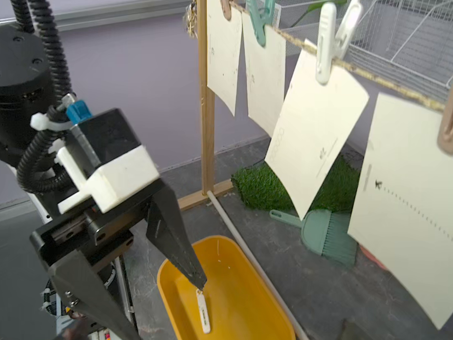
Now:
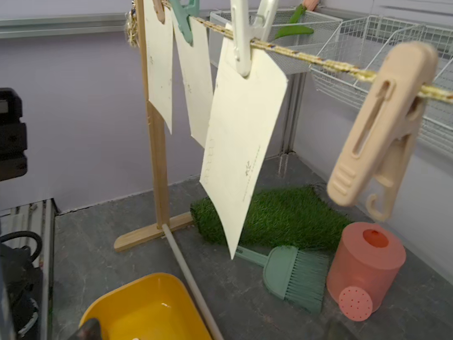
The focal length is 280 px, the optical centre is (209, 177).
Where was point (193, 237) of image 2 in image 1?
[235, 203]
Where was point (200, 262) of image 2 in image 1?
[244, 225]
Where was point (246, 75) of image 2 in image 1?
[324, 83]
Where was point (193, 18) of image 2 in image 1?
[269, 26]
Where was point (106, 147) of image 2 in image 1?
[150, 124]
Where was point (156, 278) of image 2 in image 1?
[215, 240]
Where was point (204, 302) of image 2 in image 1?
[252, 259]
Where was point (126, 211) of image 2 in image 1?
[171, 182]
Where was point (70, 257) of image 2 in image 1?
hidden
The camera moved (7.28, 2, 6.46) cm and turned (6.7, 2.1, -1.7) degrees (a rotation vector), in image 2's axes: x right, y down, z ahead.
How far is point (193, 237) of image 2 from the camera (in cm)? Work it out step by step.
In image 1: (235, 203)
Lens distortion: small
Without the rotation = (235, 203) rotated by (-6.7, -2.1, 1.7) degrees = (224, 237)
Parallax in x = 224 - 193 = 31 px
Pixels from centre = 224 - 209 = 15 px
Depth = (focal length * move right - pixels from centre * move ahead) / parallax = (280 * 7.28 - 15 * 6.46) / 31 = (2038.4 - 96.9) / 31 = 1941.5 / 31 = 62.6 cm
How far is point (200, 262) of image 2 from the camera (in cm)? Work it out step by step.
In image 1: (244, 225)
Lens distortion: small, but non-square pixels can throw off triangulation
Estimated depth ~ 57.6 cm
